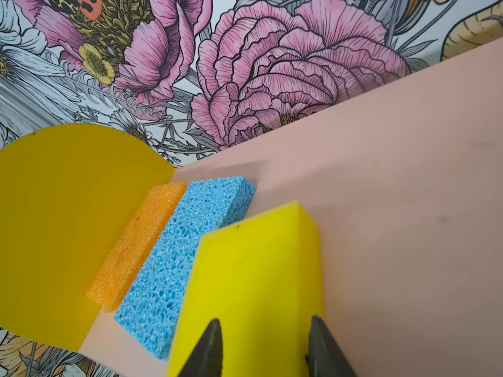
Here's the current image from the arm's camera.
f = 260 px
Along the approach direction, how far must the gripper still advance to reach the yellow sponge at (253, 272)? 0.03 m.
